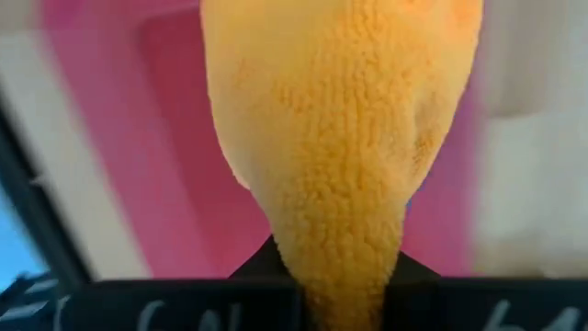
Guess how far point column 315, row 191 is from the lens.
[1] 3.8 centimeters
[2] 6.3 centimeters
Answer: [2] 6.3 centimeters
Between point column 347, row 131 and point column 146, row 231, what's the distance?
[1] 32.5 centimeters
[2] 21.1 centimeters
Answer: [2] 21.1 centimeters
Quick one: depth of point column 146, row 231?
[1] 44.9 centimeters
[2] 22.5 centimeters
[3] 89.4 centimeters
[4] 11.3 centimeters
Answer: [2] 22.5 centimeters
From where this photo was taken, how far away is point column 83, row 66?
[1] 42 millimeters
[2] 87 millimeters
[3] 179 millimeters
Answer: [3] 179 millimeters
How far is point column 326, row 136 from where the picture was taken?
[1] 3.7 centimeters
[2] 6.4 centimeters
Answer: [2] 6.4 centimeters
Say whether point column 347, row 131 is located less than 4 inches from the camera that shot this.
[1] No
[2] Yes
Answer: [2] Yes
